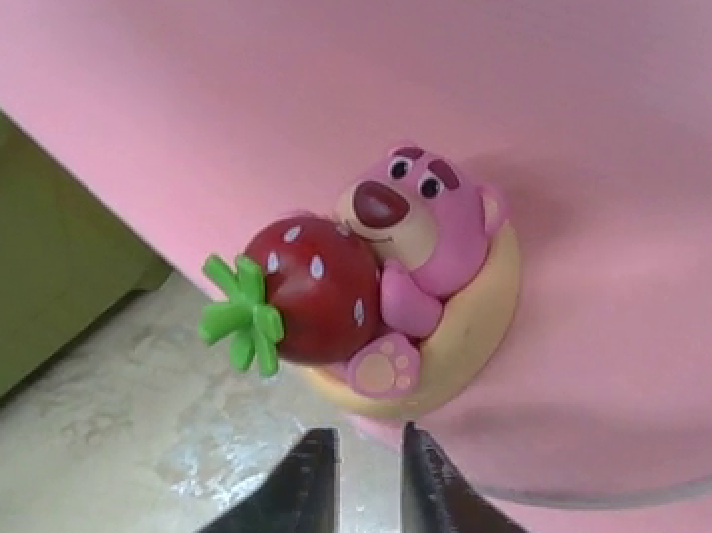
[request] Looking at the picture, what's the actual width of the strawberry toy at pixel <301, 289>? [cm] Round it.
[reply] 3 centimeters
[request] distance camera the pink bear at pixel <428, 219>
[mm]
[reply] 161 millimeters
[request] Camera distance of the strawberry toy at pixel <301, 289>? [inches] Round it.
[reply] 6 inches
